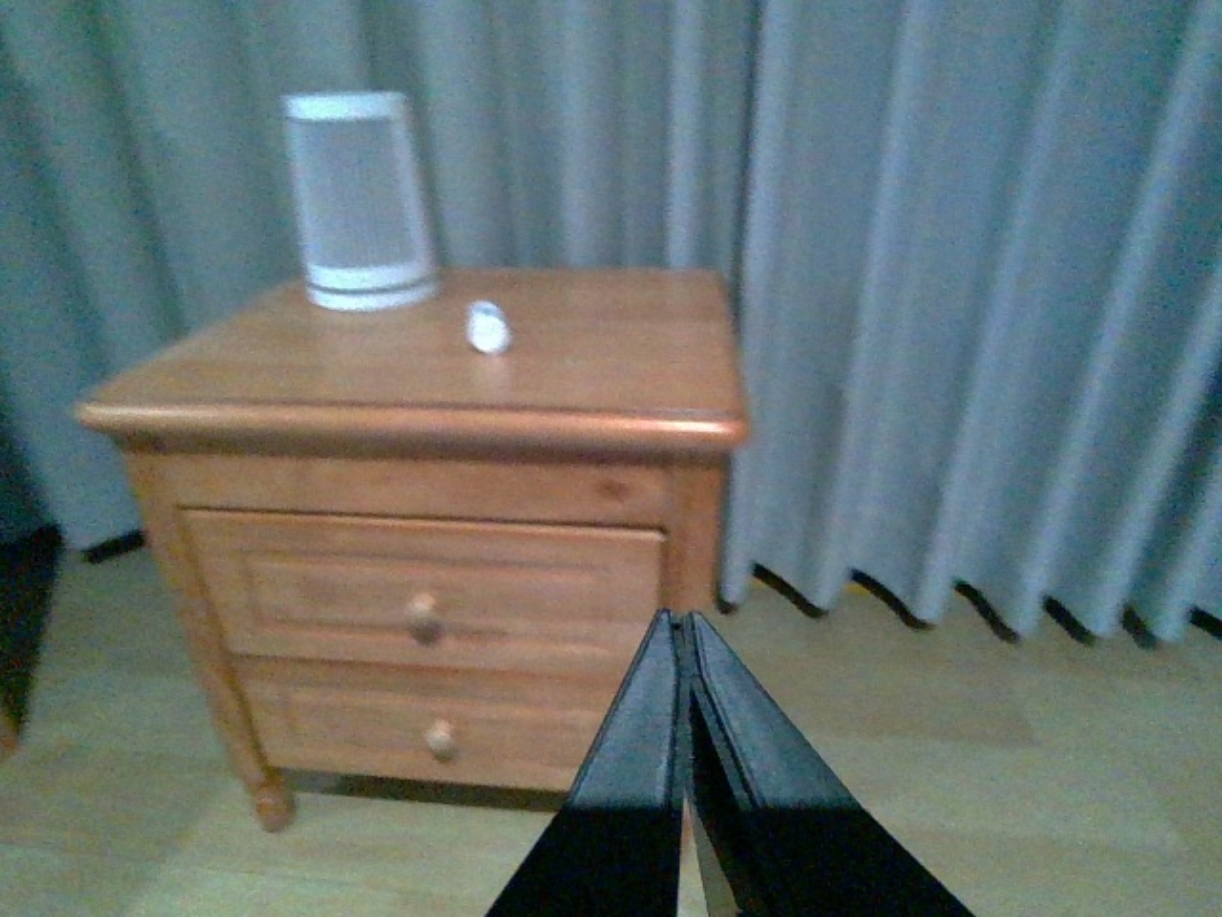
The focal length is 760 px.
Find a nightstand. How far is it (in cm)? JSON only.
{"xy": [594, 373], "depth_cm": 57.1}
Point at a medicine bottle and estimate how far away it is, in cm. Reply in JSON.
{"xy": [491, 325], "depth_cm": 61.2}
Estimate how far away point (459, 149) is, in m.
0.822
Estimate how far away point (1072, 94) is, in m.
0.745
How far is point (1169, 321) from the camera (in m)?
0.819
